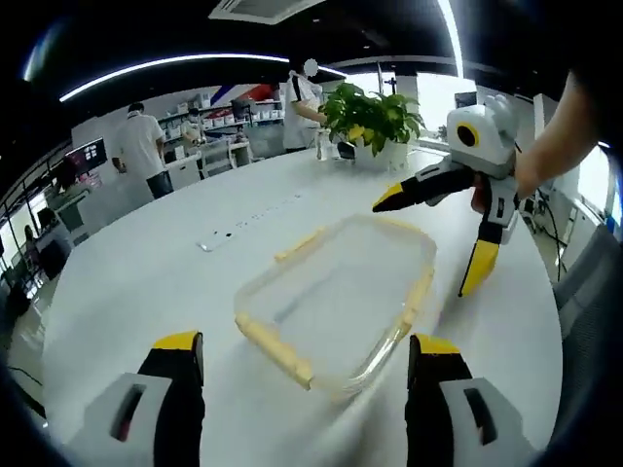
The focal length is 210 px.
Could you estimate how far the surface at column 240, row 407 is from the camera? About 121mm.
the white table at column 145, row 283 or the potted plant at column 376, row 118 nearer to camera Going with the white table.
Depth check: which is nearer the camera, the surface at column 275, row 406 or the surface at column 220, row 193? The surface at column 275, row 406, by the look of it.
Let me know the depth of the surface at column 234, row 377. The depth is 145mm.
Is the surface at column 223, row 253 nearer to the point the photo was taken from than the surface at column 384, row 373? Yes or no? No.
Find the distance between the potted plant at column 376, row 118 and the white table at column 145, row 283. Roughly 729mm in a straight line.
